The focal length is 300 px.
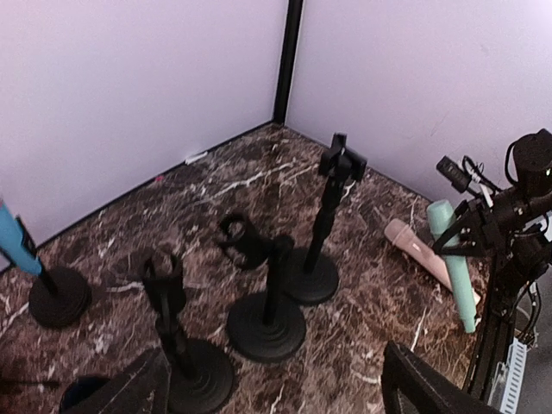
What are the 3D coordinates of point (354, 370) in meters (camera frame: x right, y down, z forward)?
(0.118, 0.225, 0.358)

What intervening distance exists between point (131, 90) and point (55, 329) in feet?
1.426

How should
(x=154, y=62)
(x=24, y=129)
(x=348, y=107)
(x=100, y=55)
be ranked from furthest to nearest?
(x=348, y=107) > (x=154, y=62) > (x=100, y=55) > (x=24, y=129)

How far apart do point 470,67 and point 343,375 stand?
0.670 m

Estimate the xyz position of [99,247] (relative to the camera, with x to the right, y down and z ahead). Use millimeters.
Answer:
(-299, 70, 463)

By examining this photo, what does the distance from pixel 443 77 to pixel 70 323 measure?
2.886 ft

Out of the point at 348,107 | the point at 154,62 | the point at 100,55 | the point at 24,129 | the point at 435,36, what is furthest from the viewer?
the point at 348,107

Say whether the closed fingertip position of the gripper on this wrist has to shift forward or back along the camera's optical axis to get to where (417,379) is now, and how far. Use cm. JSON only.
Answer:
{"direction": "back", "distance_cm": 2.7}

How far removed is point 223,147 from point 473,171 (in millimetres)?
573

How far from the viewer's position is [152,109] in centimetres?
55.0

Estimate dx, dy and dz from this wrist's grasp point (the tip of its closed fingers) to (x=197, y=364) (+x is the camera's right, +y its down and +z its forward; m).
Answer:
(-0.093, 0.142, 0.238)

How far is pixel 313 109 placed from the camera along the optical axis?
0.853m

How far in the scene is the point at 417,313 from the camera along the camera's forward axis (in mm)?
433

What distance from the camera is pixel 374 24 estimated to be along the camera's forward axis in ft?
1.992

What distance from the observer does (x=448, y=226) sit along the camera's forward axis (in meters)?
0.368

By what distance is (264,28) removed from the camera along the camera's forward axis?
0.676 metres

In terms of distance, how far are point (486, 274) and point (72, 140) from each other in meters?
0.857

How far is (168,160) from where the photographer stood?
0.659m

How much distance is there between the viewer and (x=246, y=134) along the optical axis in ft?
2.766

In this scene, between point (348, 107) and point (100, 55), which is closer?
point (100, 55)

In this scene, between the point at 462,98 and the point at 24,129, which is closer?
the point at 24,129

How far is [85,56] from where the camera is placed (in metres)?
0.379

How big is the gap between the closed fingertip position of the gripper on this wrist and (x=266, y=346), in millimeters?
299

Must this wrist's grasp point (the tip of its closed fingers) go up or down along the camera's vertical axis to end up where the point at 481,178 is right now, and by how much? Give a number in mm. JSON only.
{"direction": "up", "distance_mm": 94}

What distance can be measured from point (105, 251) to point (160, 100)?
0.318m

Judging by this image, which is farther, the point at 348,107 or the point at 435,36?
the point at 348,107

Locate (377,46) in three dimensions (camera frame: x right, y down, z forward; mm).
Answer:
(272, -406, 633)
